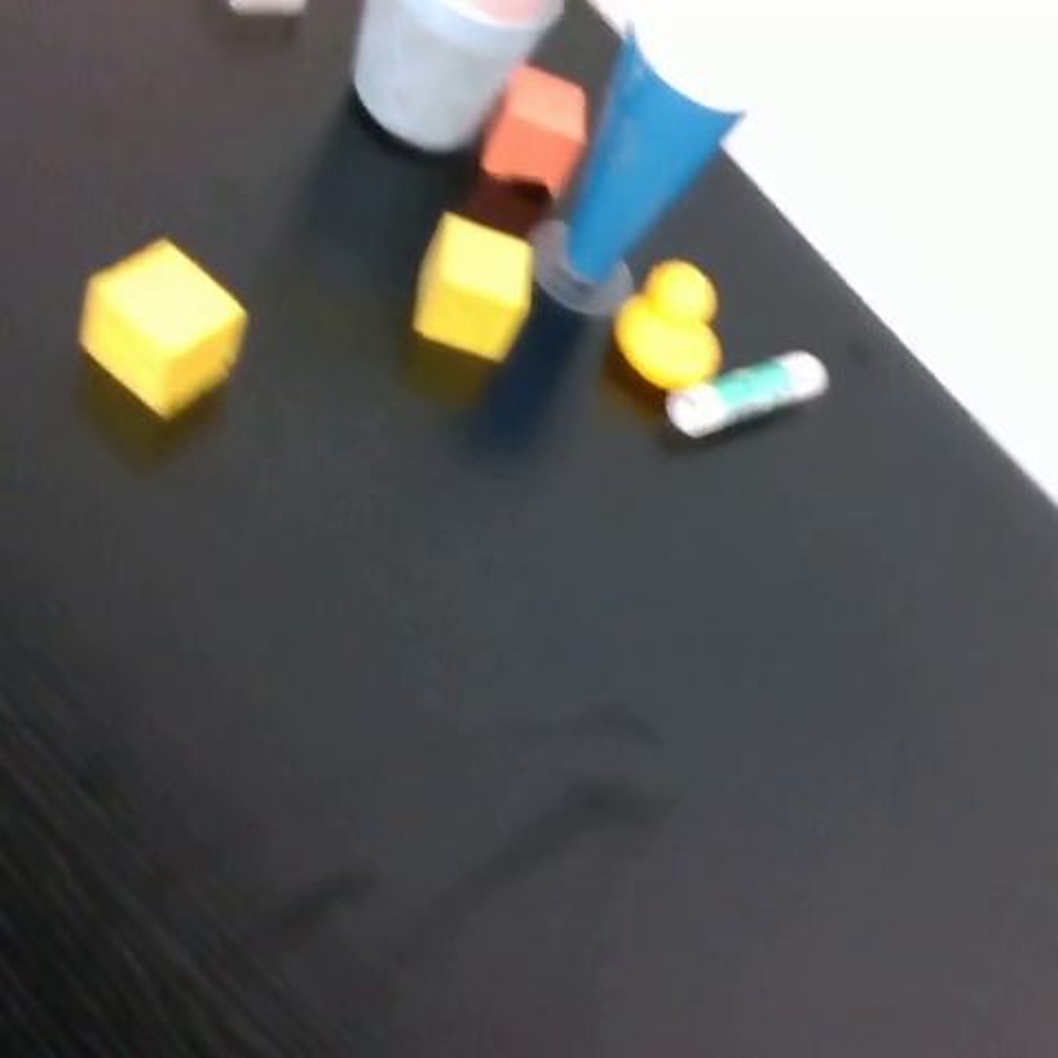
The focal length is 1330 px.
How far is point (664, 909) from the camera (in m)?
0.487
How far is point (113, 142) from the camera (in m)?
0.538
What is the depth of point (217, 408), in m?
0.503
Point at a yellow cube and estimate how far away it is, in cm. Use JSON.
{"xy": [166, 325], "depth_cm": 46.7}
